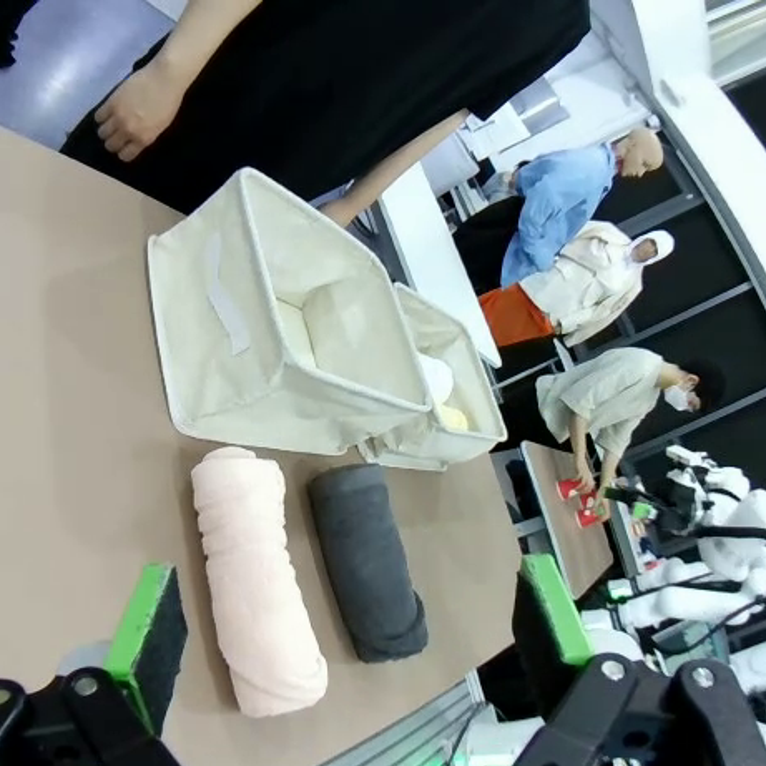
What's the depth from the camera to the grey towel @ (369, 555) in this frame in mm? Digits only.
584
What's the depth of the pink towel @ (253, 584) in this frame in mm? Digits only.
435
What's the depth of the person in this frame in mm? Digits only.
624
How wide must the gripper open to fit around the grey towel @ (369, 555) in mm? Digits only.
82
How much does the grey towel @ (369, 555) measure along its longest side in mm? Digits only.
201
